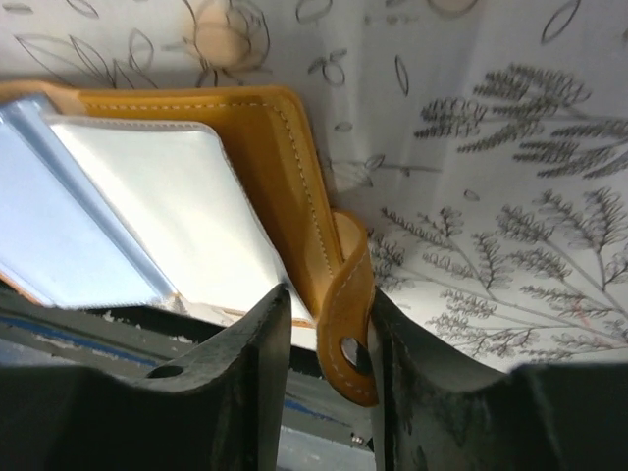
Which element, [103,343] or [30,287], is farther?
[103,343]

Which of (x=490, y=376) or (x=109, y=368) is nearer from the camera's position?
(x=490, y=376)

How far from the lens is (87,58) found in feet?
0.352

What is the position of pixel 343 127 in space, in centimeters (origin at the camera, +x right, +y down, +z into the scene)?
(0.7, -2.6, 10.0)

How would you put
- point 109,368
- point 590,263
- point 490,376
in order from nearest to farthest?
point 490,376 < point 590,263 < point 109,368

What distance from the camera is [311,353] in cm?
22.2

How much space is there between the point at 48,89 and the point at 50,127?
0.43 inches

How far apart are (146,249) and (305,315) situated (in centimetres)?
6.6

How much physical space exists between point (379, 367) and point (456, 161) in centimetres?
5.4

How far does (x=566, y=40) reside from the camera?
0.236 feet

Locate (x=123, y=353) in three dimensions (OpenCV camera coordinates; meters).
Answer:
(-0.136, 0.085, 0.305)

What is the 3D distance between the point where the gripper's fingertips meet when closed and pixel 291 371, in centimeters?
10.5

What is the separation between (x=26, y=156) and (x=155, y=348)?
0.178 metres

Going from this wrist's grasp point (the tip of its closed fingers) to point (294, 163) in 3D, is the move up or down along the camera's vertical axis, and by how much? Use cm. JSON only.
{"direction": "up", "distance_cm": 3.8}

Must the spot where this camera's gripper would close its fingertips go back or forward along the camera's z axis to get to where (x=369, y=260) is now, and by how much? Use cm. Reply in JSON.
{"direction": "back", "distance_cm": 2.5}

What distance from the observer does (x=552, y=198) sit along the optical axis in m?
0.098

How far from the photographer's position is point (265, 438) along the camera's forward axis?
96mm

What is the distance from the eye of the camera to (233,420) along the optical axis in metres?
0.067

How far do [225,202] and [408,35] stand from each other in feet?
0.226

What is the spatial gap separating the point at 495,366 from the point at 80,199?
0.166 metres

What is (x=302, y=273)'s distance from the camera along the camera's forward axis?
14.3 centimetres

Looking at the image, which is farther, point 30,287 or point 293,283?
point 30,287

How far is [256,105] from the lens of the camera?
0.099 meters

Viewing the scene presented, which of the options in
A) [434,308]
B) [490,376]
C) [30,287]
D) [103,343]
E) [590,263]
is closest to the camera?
[490,376]

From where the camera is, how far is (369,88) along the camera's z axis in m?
0.091

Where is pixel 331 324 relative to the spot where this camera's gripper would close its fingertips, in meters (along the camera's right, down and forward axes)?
(0.001, 0.004, -0.033)

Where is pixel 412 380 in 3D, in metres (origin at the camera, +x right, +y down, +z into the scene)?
(0.016, 0.024, 0.069)
